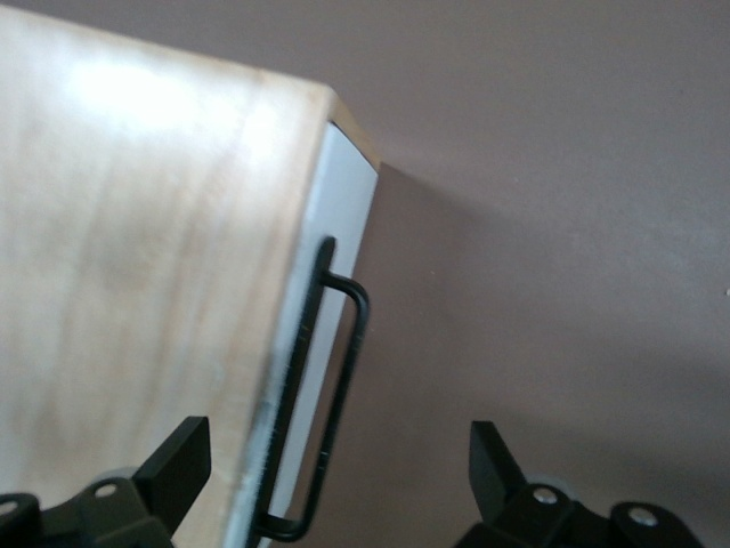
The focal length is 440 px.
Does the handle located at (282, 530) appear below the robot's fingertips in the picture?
yes
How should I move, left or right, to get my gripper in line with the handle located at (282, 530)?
left
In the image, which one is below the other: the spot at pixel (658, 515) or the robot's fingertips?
the spot at pixel (658, 515)
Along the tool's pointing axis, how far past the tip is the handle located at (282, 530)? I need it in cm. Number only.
6.3
